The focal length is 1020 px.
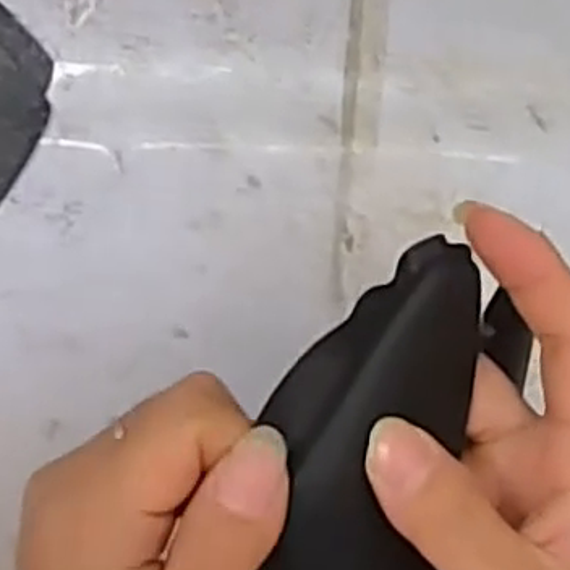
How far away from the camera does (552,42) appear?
0.467m

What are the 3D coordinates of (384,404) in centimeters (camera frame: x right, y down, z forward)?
(2.7, 3.3, 27.9)

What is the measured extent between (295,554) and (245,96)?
0.241 m

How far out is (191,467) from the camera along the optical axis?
0.888ft

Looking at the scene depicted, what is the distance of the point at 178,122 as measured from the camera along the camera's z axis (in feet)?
1.496

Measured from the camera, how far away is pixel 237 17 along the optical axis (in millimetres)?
464

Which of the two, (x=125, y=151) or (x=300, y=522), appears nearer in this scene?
(x=300, y=522)

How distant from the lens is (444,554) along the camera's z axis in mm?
273

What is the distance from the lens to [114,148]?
0.454 metres

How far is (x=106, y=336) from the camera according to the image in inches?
17.73

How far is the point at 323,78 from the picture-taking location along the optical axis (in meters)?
0.463

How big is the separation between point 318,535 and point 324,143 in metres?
0.226

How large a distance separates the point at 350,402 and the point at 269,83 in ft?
0.720

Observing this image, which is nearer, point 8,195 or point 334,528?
point 334,528

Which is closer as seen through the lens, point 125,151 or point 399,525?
point 399,525

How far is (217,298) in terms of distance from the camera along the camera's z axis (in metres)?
0.453

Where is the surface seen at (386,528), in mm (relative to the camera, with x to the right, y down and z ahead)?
(28, 68, 278)

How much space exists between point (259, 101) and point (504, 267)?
195mm

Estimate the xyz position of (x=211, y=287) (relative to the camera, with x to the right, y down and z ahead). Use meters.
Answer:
(-0.031, 0.002, 0.453)

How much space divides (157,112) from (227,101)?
30 mm

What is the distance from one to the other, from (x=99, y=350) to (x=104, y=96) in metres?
0.109
